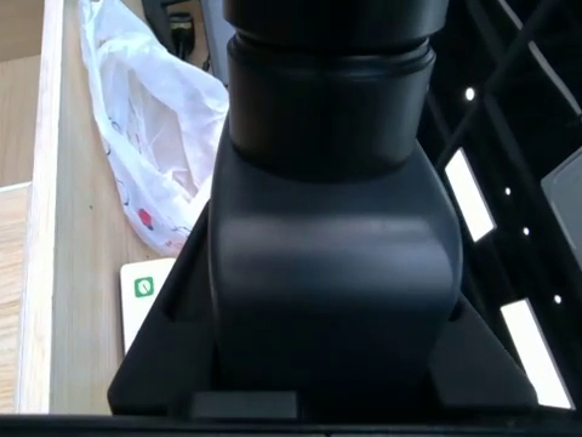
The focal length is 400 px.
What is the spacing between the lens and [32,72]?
935 mm

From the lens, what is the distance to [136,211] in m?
0.421

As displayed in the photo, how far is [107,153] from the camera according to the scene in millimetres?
376

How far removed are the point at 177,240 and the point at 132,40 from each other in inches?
9.70

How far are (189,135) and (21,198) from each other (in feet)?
1.232

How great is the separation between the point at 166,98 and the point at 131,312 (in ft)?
1.232

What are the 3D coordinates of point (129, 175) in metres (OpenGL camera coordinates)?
(-0.164, 0.044, -0.398)

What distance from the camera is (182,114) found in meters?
0.617

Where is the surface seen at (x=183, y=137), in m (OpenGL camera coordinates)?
(-0.170, 0.127, -0.623)

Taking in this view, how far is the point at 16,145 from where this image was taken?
2.734 feet

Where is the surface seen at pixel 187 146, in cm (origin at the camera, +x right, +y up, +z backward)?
(-16.3, 11.3, -62.1)

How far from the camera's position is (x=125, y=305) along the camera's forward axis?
12.96 inches

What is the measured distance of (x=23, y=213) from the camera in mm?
276

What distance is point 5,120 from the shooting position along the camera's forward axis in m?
0.864

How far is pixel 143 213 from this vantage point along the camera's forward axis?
43.2 centimetres
